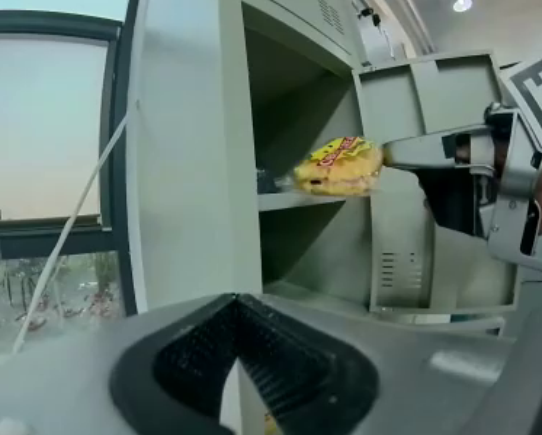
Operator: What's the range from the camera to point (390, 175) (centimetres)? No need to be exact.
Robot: 34 cm
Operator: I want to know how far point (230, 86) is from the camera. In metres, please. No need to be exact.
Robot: 0.16 m
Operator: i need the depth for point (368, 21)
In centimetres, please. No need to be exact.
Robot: 36 cm
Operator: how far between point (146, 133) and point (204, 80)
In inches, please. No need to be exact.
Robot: 10 in
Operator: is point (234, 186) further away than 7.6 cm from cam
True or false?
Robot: True
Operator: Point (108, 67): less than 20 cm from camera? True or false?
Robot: False
